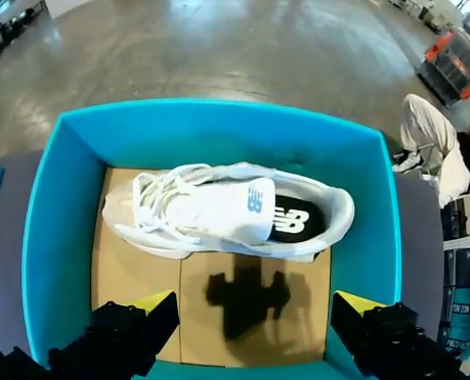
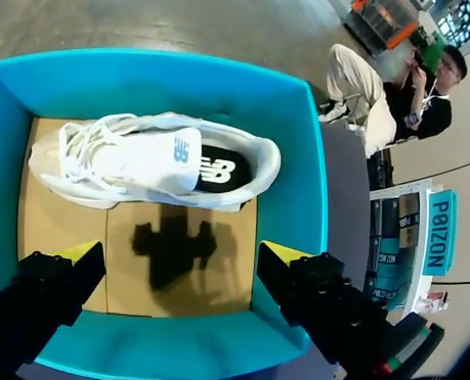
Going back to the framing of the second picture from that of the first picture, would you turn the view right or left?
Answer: right
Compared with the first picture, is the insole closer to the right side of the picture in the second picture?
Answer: no
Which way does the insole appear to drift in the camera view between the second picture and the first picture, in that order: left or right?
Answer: right
